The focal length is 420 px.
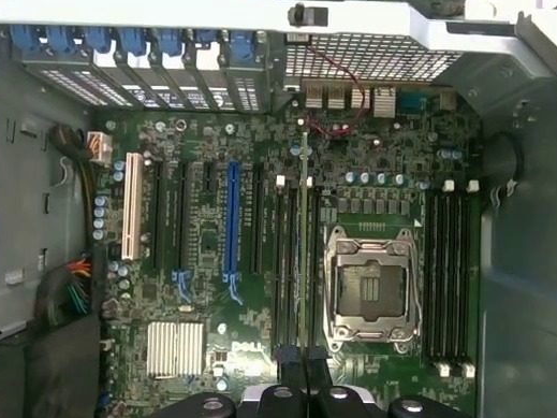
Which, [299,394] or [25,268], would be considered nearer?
[299,394]

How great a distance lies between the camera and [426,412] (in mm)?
91

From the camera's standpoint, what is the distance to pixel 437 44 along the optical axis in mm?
220

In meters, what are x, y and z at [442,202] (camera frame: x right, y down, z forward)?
(0.137, -0.005, 0.351)

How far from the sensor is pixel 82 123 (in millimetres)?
339

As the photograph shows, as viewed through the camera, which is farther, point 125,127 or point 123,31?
point 125,127

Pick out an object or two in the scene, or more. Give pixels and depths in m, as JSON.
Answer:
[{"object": "motherboard", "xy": [387, 154], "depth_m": 0.355}]

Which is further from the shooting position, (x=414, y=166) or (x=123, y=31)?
(x=414, y=166)

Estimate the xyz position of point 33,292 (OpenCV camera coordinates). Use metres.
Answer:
(-0.164, 0.056, 0.282)

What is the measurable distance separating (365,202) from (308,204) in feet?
0.154

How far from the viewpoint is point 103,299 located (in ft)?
1.130

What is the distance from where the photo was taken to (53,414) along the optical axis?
0.263 m

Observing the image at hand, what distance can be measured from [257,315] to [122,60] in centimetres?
21.7

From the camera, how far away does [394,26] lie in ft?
0.671

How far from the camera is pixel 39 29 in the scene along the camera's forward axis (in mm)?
236

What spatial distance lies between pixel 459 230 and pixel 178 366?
25.7cm

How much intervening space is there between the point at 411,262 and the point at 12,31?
31.7 centimetres

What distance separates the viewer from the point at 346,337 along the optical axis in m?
0.347
